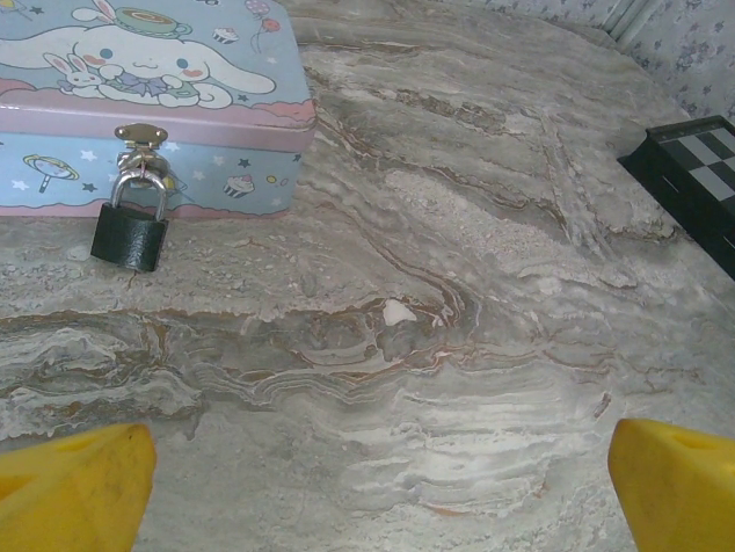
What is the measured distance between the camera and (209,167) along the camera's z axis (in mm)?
243

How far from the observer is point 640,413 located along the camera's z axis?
307 mm

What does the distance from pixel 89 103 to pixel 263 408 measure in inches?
6.37

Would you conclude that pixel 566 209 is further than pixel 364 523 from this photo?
Yes

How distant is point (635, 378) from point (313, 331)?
237 millimetres

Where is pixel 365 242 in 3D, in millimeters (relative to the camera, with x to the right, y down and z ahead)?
(-1, -22, 306)

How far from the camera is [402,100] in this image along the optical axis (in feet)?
1.374

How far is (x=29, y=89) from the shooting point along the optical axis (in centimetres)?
19.4

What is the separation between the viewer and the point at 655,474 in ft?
0.258

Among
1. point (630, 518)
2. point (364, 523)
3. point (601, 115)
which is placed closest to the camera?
point (630, 518)

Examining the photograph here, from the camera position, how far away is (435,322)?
28.9 cm

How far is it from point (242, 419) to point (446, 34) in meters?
0.497

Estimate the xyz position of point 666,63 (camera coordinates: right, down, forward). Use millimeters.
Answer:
(471, -335, 712)

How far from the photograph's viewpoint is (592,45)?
2.234ft

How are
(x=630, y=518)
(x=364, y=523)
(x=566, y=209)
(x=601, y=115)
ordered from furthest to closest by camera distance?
(x=601, y=115), (x=566, y=209), (x=364, y=523), (x=630, y=518)

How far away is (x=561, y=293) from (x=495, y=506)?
0.573 feet

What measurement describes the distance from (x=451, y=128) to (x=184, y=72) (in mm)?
260

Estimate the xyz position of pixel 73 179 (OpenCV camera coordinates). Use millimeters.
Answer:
(-148, -49, 226)

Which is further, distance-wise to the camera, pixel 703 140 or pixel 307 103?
pixel 703 140

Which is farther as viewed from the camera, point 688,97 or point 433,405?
point 688,97

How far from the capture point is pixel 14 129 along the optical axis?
19.6 centimetres

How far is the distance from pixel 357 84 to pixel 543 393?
0.300 metres

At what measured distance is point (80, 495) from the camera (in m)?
0.072
